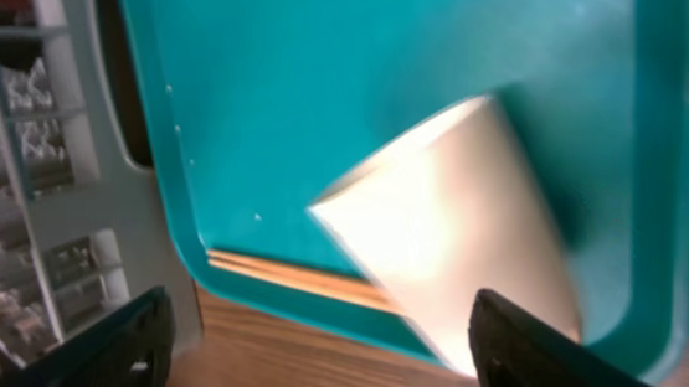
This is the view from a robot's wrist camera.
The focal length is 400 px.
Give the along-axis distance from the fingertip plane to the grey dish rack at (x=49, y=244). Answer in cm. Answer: 14.1 cm
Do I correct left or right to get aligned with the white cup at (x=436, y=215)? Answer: right
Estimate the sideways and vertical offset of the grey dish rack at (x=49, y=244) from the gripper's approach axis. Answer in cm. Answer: 17.8 cm left and 8.6 cm down
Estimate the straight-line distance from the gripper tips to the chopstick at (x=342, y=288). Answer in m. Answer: 0.152 m
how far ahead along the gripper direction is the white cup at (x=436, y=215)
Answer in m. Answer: 0.039 m
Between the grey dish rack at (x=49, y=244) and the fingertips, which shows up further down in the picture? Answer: the fingertips
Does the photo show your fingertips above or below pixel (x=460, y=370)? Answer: above
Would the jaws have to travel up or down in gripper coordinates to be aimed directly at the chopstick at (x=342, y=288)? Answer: down
